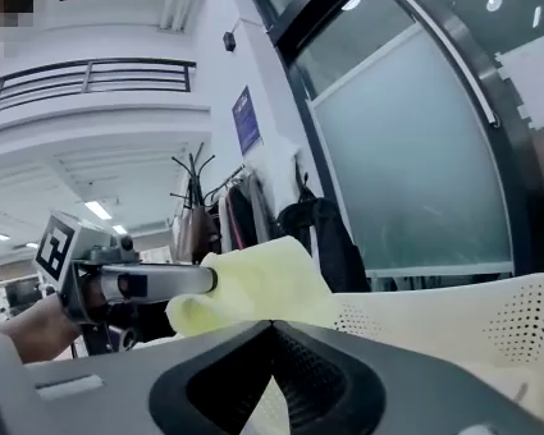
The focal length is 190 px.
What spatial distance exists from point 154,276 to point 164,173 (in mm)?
3542

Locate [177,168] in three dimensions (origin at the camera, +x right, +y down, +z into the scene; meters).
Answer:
(-1.636, -0.859, 3.115)

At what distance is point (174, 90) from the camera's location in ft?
6.840

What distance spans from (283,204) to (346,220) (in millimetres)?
568

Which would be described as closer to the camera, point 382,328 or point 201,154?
point 382,328

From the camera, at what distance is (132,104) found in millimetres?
1508

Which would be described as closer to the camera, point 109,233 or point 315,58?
point 109,233

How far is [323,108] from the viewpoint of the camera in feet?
4.028

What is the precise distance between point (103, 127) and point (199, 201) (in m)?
1.388

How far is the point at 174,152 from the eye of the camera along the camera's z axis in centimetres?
266.4

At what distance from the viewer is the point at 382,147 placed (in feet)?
3.147

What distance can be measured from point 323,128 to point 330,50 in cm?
59.3

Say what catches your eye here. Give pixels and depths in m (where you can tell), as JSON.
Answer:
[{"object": "basket", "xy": [479, 312]}, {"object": "towel", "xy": [247, 280], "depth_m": 0.179}]

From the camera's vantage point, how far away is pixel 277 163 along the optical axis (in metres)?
0.917

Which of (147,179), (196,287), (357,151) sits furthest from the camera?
(147,179)

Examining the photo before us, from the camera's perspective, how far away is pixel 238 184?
42.18 inches

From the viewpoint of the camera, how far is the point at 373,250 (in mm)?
1092

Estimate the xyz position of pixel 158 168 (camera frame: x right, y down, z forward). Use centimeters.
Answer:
(-186.2, -81.5, 286.8)
